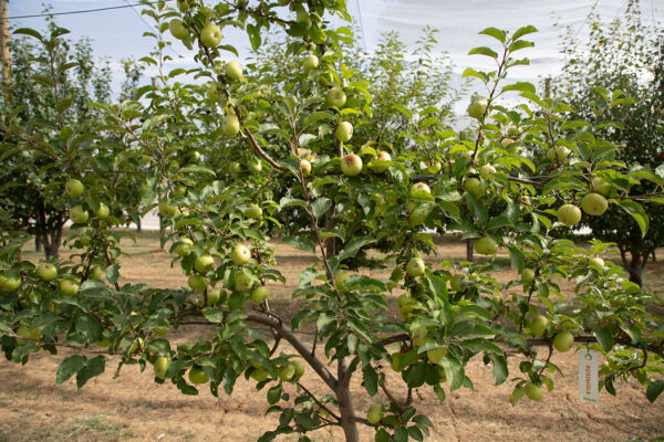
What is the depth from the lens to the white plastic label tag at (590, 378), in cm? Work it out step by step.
Edge pixels: (588, 349), (588, 401)
Real size across the line of sight ≈ 20.7 cm
Size in the image = 401 - 349 = 52 px
Focal length ≈ 410 px
Distance from the camera = focal length · real size / size in the image = 410 · 20.7 / 52 = 163.2 cm
